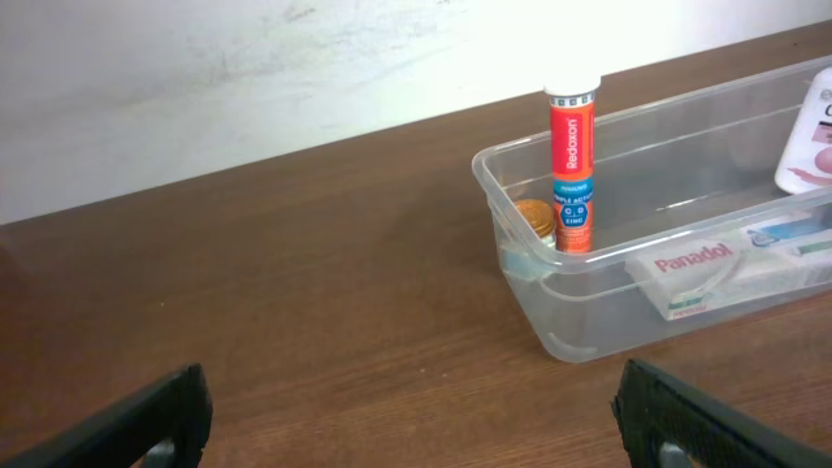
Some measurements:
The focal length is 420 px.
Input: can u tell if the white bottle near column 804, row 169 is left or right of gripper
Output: right
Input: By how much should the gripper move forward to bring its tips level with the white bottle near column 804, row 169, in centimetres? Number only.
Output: 24.6
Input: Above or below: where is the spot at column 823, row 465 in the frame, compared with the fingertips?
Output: below
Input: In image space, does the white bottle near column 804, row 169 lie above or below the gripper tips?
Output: above
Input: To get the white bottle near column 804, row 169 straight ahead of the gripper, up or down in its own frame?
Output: down
